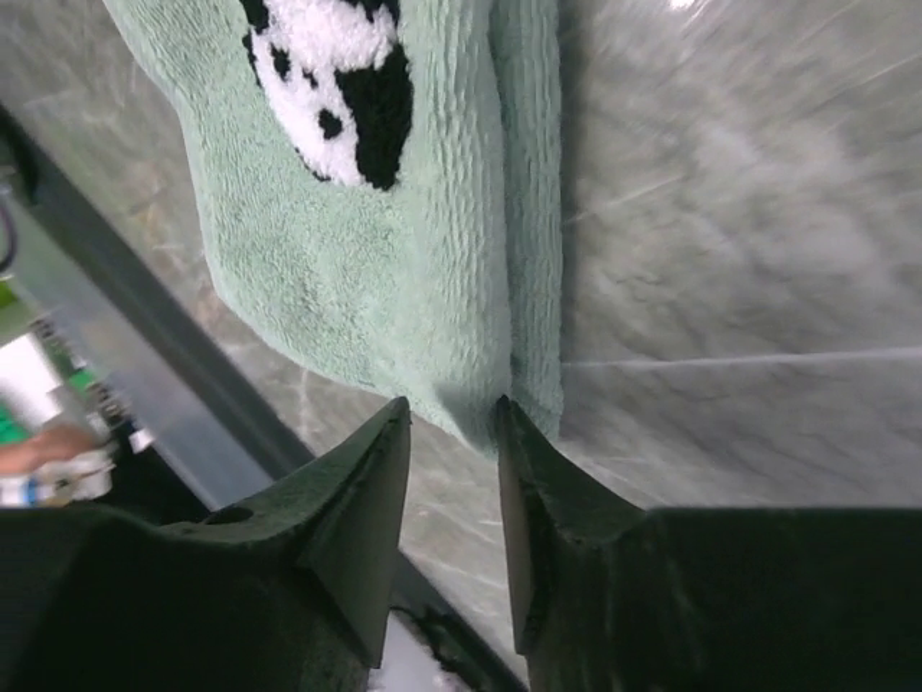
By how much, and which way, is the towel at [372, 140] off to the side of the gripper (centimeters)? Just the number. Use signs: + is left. 1.7
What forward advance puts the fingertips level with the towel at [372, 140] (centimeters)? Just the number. 3.3
